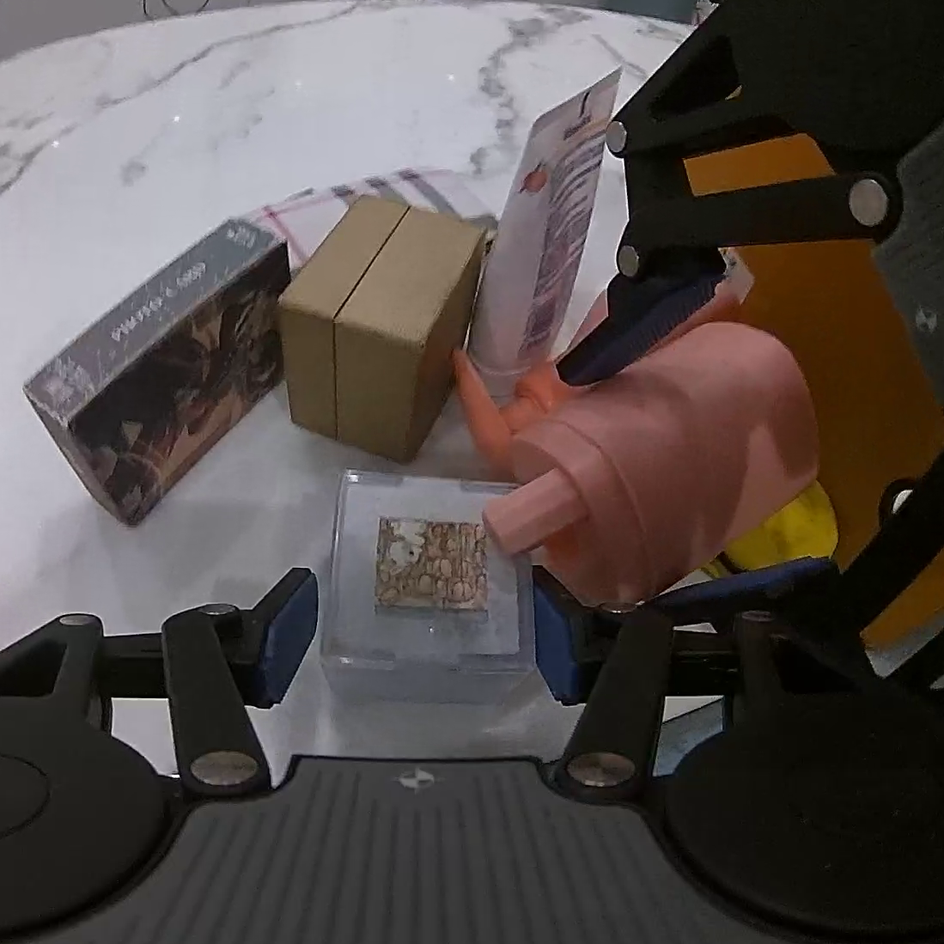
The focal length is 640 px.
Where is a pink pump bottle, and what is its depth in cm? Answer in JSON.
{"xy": [677, 454], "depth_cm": 14.4}
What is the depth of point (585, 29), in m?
0.491
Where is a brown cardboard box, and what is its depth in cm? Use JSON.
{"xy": [376, 311], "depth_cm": 17.1}
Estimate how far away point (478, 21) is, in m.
0.471
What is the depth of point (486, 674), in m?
0.133
